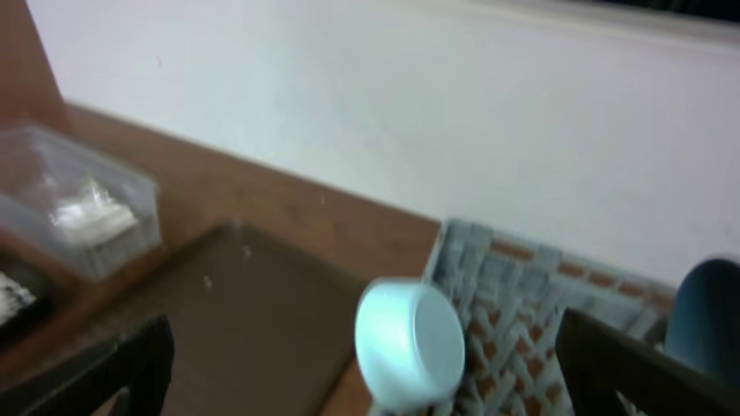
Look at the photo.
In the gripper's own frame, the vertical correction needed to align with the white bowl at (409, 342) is 15.6 cm down.
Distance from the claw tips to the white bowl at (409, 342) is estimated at 22.5 cm.
